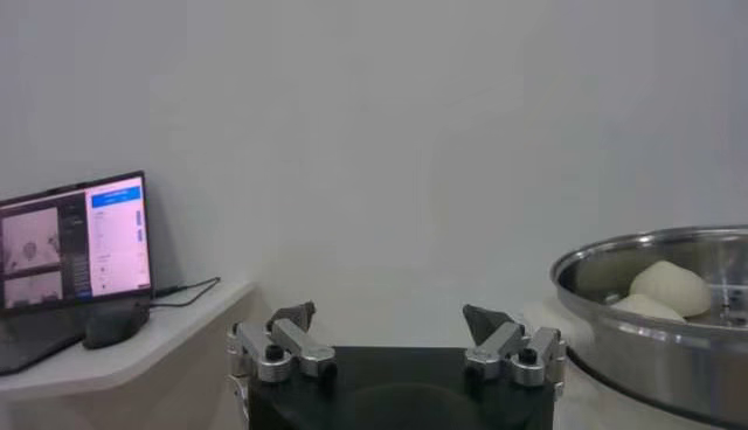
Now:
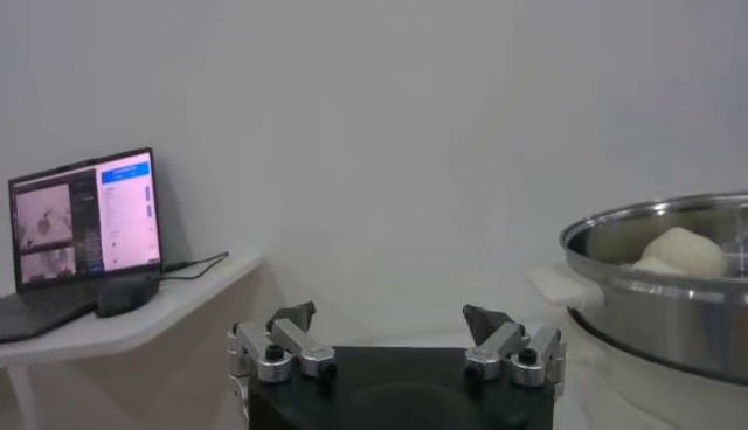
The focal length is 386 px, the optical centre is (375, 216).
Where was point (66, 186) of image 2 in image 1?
[54, 209]
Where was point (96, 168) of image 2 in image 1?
[86, 192]
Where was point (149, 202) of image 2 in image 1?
[139, 227]
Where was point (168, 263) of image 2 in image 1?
[159, 288]
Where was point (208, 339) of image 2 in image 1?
[198, 365]
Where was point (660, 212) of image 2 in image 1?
[646, 244]
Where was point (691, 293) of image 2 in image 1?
[678, 337]
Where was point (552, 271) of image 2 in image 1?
[543, 306]
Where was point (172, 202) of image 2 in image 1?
[163, 226]
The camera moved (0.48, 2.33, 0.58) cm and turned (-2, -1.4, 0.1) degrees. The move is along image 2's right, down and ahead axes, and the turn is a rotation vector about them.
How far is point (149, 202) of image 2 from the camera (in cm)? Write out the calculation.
In image 1: (139, 227)
Lens distortion: small
Corrected for the turn = (139, 227) rotated by (2, 1.4, -0.1) degrees = (152, 214)
Parallax in y = 214 - 202 = 12 px
Pixels from centre = 214 - 216 = -2 px
Depth = (focal length * move down - pixels from centre * move ahead) / parallax = (386 * 2.33 - (-2) * 0.58) / 12 = (899.38 - (-1.16)) / 12 = 900.54 / 12 = 75.0 cm
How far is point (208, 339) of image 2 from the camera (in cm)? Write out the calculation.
In image 1: (198, 365)
Lens distortion: small
Corrected for the turn = (198, 365) rotated by (2, 1.4, -0.1) degrees = (212, 349)
Parallax in y = 349 - 339 = 10 px
Pixels from centre = 349 - 216 = 133 px
Depth = (focal length * move down - pixels from centre * move ahead) / parallax = (386 * 2.33 - 133 * 0.58) / 10 = (899.38 - 77.14) / 10 = 822.24 / 10 = 82.2 cm
